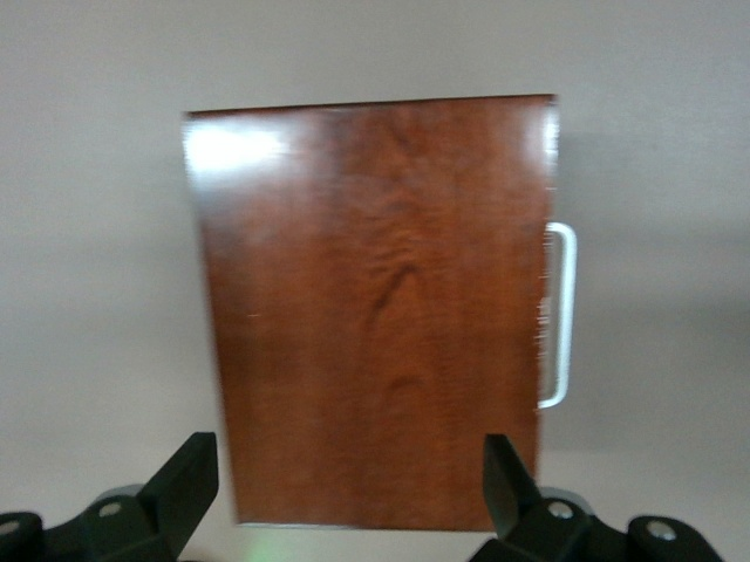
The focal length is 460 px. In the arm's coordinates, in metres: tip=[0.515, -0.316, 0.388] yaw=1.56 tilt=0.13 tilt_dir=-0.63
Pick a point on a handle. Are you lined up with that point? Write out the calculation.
Handle: pixel (566, 234)
Spot straight below the gripper: (383, 322)
Gap right in the picture ≈ 0.150 m
Gap up in the picture ≈ 0.059 m
Picture right, in the arm's axes = (cos(yaw), sin(yaw)) = (cos(1.56), sin(1.56)) = (0.011, 1.000)
Picture up, in the arm's axes = (-sin(yaw), cos(yaw)) = (-1.000, 0.011)
Move = gap right · picture right + gap up · picture up = 0.150 · (0.011, 1.000) + 0.059 · (-1.000, 0.011) = (-0.057, 0.151) m
Target = tip + move = (0.515, -0.316) + (-0.057, 0.151) = (0.458, -0.165) m
Length of the move = √((-0.057)² + 0.151²) = 0.161 m
Lined up (within 0.02 m)? 0.161 ≥ 0.02, so no
